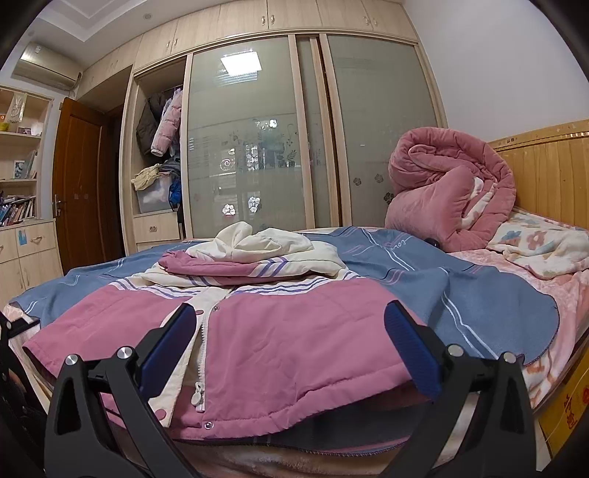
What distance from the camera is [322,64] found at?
118.9 cm

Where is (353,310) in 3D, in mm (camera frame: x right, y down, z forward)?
(67, 76, 232)

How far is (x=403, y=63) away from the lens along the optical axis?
1.123 meters

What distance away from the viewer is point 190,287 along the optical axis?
440 mm

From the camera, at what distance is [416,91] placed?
3.809 ft

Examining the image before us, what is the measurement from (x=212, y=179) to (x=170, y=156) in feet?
1.866

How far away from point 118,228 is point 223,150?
1948 millimetres

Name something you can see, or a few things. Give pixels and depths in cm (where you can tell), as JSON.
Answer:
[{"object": "wooden headboard", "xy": [548, 165]}, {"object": "rolled pink quilt", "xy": [448, 191], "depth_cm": 64.9}, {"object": "blue striped sheet", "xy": [459, 290], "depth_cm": 30.4}]

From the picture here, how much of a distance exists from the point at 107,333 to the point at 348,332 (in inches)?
11.76

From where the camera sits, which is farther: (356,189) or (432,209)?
(356,189)

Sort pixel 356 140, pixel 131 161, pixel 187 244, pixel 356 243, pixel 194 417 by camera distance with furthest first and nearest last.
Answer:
1. pixel 131 161
2. pixel 356 140
3. pixel 187 244
4. pixel 356 243
5. pixel 194 417

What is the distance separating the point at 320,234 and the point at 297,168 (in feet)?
1.479

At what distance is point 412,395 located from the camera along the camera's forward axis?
0.395ft

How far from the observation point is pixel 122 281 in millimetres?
393

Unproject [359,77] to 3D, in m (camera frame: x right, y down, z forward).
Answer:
(0.452, -1.076, 1.170)

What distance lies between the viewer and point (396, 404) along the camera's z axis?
122 millimetres

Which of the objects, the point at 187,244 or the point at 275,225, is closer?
the point at 187,244

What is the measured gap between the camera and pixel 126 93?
3.912 feet
